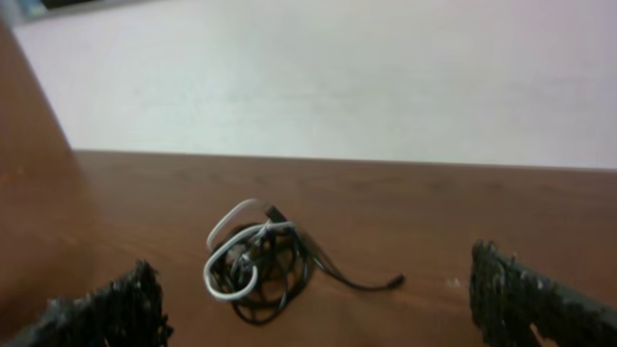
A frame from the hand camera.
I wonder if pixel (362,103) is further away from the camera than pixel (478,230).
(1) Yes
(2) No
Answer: (1) Yes
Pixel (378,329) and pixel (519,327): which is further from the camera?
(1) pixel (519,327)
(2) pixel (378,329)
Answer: (2) pixel (378,329)
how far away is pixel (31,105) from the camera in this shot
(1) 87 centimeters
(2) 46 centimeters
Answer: (1) 87 centimeters
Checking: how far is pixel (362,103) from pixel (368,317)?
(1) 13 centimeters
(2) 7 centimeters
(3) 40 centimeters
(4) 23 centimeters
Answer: (3) 40 centimeters
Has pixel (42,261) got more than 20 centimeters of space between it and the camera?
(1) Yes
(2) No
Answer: (1) Yes
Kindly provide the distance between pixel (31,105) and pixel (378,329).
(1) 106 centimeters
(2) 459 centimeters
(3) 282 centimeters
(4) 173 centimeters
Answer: (1) 106 centimeters
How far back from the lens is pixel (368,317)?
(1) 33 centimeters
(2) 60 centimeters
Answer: (1) 33 centimeters
